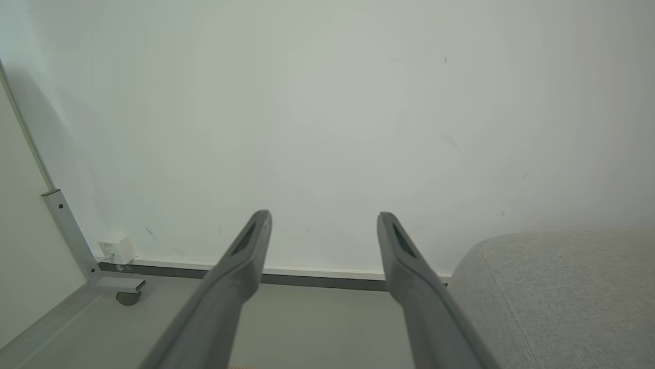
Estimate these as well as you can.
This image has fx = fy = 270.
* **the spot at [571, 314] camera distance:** 25.3 cm
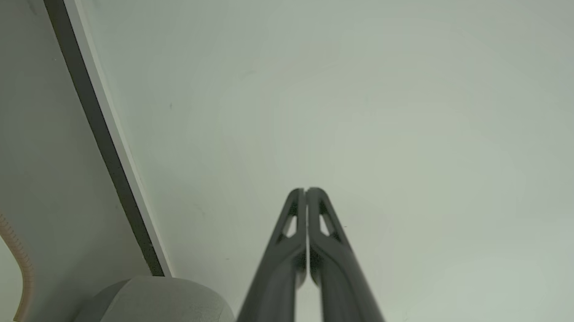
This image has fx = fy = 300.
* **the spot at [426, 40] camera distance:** 54.9 cm
